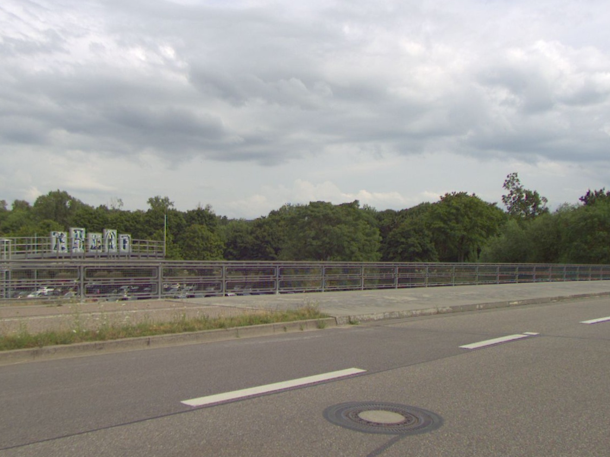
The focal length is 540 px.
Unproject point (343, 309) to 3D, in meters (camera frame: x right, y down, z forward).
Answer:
(0.93, 1.98, 13.85)

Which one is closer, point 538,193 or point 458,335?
point 458,335

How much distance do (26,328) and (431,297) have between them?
13.1 m

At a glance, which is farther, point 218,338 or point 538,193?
point 538,193

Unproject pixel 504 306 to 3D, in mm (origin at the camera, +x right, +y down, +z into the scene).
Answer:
(6245, 2413, 18050)

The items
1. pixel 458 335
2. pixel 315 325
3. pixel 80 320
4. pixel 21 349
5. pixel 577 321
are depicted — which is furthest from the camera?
pixel 577 321

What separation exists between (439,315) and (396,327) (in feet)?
9.63

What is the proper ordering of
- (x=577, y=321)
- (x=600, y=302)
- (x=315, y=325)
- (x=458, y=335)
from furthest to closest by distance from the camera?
(x=600, y=302), (x=577, y=321), (x=315, y=325), (x=458, y=335)

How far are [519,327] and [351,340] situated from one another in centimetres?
456

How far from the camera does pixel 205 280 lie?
1545cm

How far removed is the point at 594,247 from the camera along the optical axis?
5371 cm

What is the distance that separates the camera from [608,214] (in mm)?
54151

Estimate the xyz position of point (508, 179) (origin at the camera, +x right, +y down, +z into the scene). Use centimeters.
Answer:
(2738, -633, 7859)

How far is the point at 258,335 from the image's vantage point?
34.4 ft

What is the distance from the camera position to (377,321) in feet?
43.7

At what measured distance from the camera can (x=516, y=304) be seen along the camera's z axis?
1887cm

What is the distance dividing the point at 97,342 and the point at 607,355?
8.14 m

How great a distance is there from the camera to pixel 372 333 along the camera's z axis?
37.0 feet

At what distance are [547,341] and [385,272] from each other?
37.3 feet

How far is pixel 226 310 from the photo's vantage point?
12.4m

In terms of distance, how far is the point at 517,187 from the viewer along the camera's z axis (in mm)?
77766

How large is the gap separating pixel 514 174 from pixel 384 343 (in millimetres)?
73332

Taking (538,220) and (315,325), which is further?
(538,220)
